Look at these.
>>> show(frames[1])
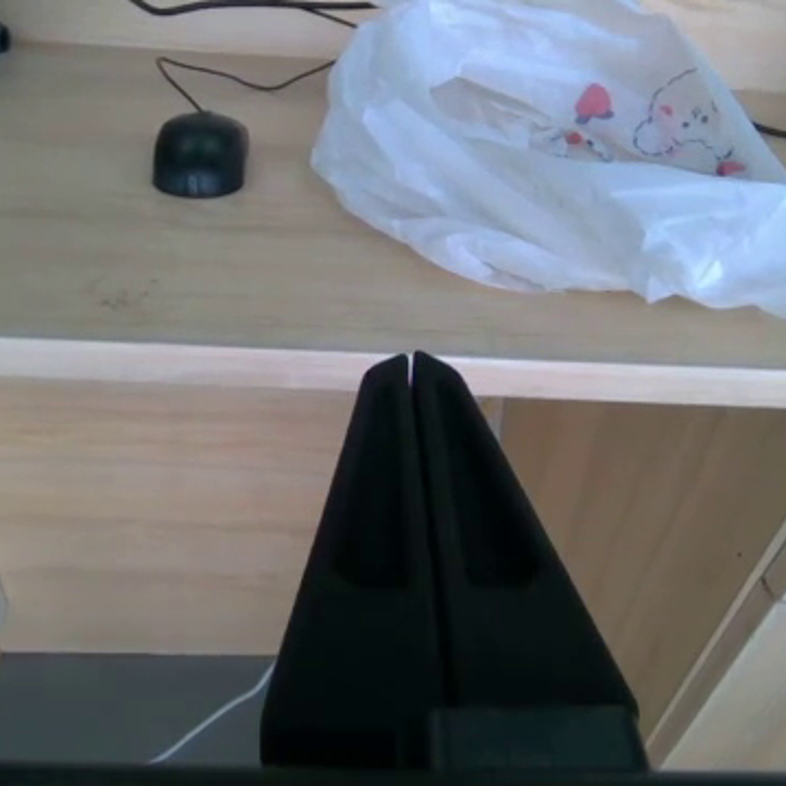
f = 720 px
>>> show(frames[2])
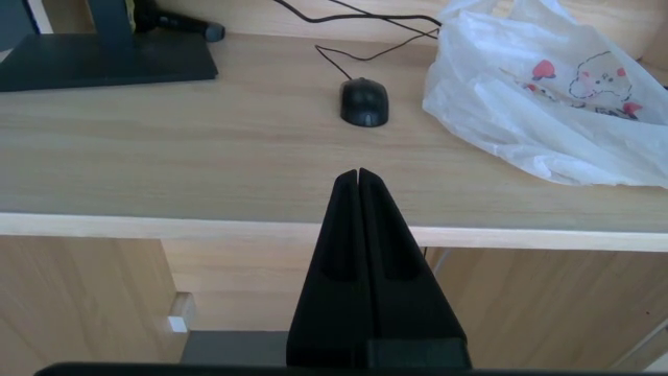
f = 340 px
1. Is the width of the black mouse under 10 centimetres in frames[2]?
yes
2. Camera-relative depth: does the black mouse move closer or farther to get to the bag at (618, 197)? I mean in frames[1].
closer
